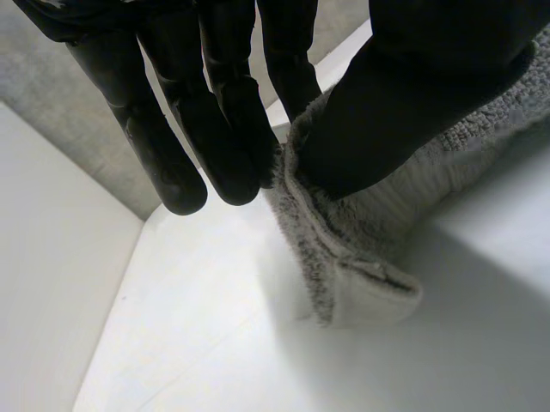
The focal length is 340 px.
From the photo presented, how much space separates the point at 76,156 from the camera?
66.2cm

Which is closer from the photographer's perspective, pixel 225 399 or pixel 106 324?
pixel 225 399

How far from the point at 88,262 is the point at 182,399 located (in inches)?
14.09

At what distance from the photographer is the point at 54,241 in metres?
0.462

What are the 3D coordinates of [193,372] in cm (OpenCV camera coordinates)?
(-5.3, 10.6, 21.6)

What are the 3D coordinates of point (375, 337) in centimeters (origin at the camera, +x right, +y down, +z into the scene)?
(4.3, 5.5, 14.4)

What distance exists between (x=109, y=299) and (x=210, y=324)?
0.288 m

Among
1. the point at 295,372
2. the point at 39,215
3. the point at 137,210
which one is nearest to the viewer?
the point at 295,372

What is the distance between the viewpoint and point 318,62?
2.259 feet

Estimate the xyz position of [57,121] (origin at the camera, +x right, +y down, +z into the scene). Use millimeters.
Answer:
(-416, -167, 637)

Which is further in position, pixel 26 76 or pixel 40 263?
pixel 26 76

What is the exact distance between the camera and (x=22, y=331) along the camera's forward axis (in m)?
0.336

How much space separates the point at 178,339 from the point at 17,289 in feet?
0.753

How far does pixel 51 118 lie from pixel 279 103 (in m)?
0.436

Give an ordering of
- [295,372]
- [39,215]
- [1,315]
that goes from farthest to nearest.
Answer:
1. [39,215]
2. [1,315]
3. [295,372]

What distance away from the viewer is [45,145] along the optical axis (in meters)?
0.616

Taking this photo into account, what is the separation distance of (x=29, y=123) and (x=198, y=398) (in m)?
0.656

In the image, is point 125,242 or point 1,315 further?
point 125,242

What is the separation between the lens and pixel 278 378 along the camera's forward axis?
6.40 inches

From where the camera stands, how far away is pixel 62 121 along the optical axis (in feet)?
2.095

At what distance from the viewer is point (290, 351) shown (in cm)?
17.0

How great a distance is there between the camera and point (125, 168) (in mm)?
693
